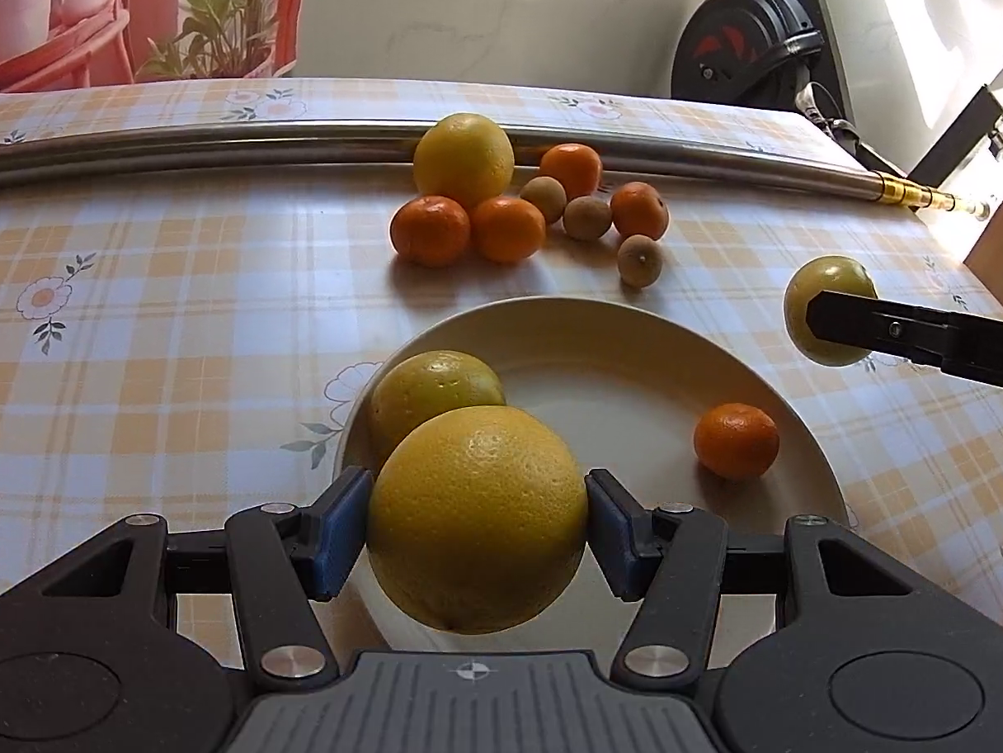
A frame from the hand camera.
I'm wondering whether the yellow citrus fruit located at <478, 504> is less wide than 2cm. (Y/N)
Answer:
N
Is it the yellow citrus fruit located at <478, 504> or the exercise bike that's closer to the camera?
Answer:
yellow citrus fruit
In the actual world, the exercise bike located at <758, 45> is how far from the yellow citrus fruit located at <478, 504> (cm)? Digits only.
Answer:
134.3
